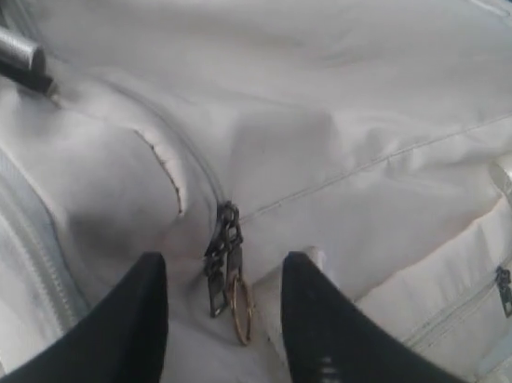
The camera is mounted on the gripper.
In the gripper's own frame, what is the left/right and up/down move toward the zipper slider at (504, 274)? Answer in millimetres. right 193 mm, then down 110 mm
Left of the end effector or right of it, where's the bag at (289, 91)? right
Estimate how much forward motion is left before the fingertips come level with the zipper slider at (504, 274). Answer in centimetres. 16.8 cm
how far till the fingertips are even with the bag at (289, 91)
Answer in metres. 0.197 m
